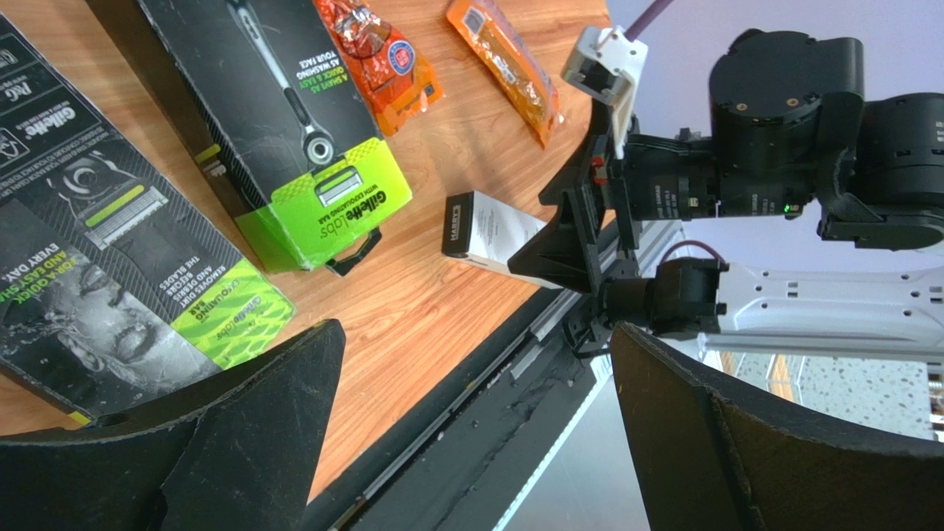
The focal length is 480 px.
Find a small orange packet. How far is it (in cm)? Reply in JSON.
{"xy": [480, 26], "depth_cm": 45.4}
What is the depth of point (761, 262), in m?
0.801
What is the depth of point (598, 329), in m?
0.587
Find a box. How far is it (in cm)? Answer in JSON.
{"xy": [237, 63], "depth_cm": 25.5}
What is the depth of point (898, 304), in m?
0.422
